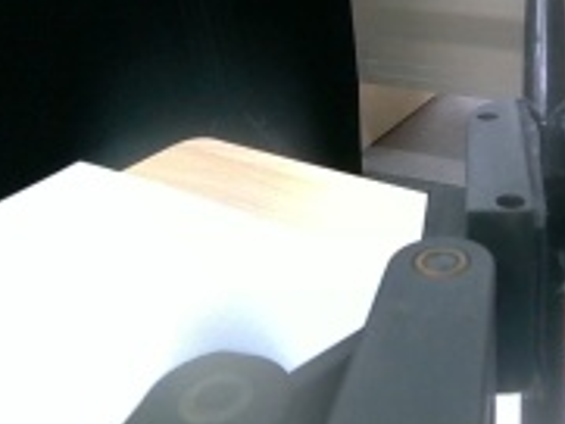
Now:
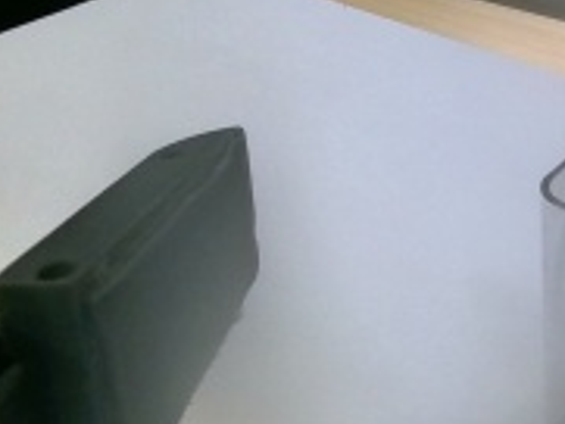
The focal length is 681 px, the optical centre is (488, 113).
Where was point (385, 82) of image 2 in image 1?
[285, 319]
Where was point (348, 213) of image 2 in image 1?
out of view
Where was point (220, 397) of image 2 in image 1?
out of view
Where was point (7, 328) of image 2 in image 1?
on the gripper
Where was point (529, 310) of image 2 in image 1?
out of view
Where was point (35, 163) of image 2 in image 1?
out of view
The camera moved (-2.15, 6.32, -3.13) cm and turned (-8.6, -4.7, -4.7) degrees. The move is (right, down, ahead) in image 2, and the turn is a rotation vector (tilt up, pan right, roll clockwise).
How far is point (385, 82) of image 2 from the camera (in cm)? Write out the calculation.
In image 1: (285, 319)
Lens distortion: small
With the camera's turn undone = (285, 319) rotated by (8.6, 4.7, 4.7) degrees = (339, 194)
Disparity in y = 194 - 82 = 112 px
Pixels from centre = 194 - 113 = 81 px
Depth = (focal length * move down - pixels from centre * move ahead) / disparity = (681 * 6.32 - 81 * (-3.13)) / 112 = (4303.92 - (-253.53)) / 112 = 4557.45 / 112 = 40.7 cm
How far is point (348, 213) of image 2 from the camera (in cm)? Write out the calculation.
In image 1: out of view, so can't triangulate
Depth by eye ~ 30.5 cm
